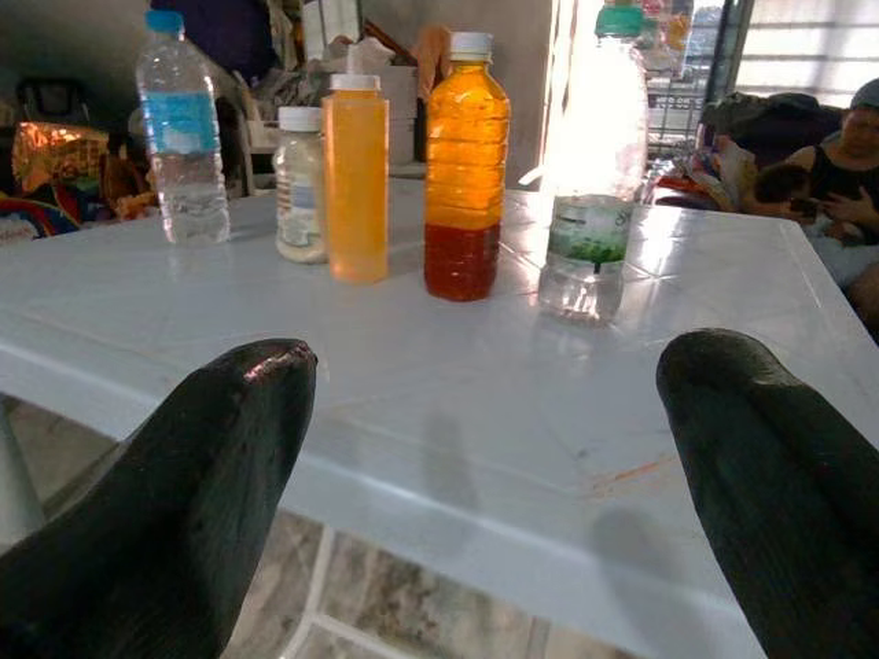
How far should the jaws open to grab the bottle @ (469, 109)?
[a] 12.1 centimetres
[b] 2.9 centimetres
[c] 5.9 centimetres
[c] 5.9 centimetres
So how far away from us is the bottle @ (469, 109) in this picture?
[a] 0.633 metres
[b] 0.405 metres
[b] 0.405 metres
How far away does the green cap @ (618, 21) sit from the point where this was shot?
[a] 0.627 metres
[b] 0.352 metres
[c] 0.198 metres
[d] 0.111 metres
[b] 0.352 metres
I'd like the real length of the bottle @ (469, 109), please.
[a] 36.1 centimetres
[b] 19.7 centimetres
[b] 19.7 centimetres
